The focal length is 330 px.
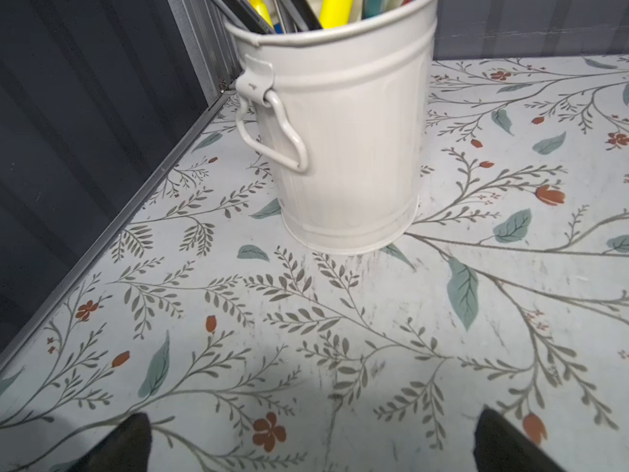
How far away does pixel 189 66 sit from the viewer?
0.407 m

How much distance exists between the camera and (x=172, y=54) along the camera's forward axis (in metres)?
0.381

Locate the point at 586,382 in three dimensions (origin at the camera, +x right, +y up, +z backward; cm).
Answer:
(11.2, -5.6, -13.5)

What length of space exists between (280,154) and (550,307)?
14.4 centimetres

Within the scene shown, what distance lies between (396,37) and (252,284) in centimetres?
13.3

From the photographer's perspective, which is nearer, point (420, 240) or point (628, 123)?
point (420, 240)

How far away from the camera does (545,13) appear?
1.058ft

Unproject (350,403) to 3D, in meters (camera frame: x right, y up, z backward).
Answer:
(0.016, -0.068, -0.142)

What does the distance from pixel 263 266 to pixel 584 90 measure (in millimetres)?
279

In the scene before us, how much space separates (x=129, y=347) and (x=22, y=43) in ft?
0.761

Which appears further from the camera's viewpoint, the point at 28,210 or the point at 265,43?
the point at 28,210

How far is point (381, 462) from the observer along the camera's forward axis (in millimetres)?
127

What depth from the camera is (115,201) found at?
0.323 metres

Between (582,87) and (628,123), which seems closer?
(628,123)

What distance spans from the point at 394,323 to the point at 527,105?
20.9 centimetres

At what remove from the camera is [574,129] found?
233 millimetres

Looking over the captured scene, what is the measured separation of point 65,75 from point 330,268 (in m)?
0.272

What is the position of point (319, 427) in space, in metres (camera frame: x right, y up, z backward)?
(0.002, -0.076, -0.138)

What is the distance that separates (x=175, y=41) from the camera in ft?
1.258

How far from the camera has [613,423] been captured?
0.125 meters

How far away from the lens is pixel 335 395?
0.475ft

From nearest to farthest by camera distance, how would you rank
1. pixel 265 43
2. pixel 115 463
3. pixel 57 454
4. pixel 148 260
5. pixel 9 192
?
pixel 115 463
pixel 265 43
pixel 57 454
pixel 148 260
pixel 9 192

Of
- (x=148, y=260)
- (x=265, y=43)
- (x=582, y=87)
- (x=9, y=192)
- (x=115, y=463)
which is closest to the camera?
(x=115, y=463)
